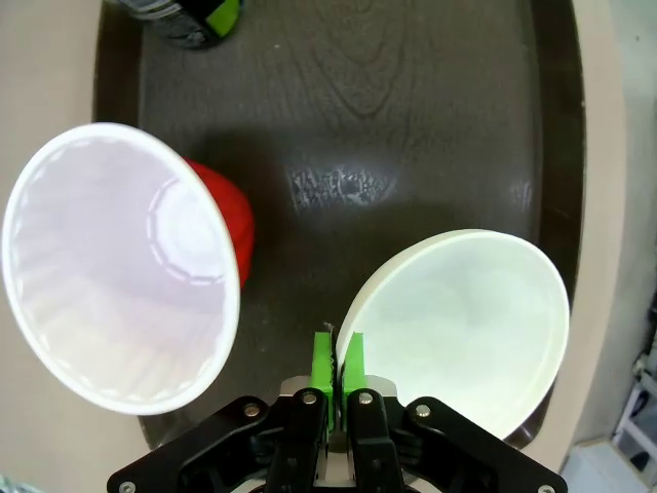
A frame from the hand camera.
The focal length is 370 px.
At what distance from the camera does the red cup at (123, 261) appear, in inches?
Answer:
Roughly 6.6 inches.
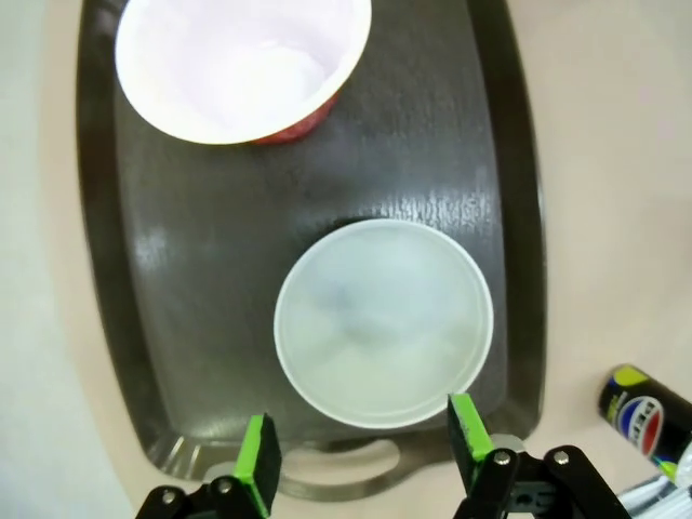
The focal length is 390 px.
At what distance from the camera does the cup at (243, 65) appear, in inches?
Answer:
Roughly 8.5 inches.
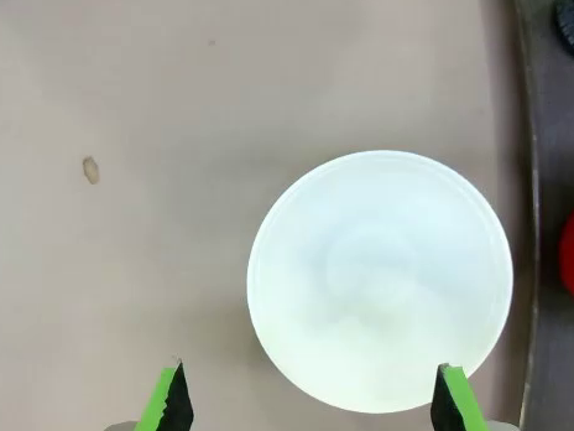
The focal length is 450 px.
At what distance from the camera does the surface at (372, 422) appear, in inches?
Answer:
Roughly 9.1 inches.
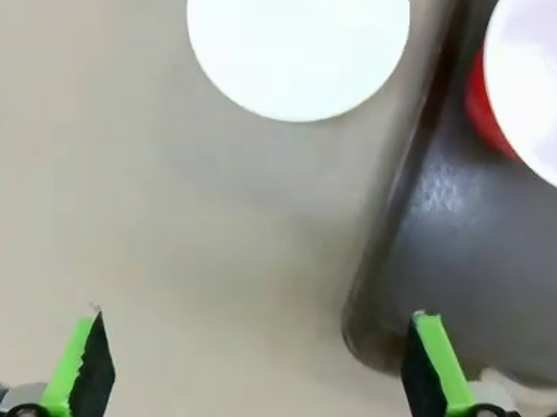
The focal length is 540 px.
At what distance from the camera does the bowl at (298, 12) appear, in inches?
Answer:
Roughly 10.2 inches.
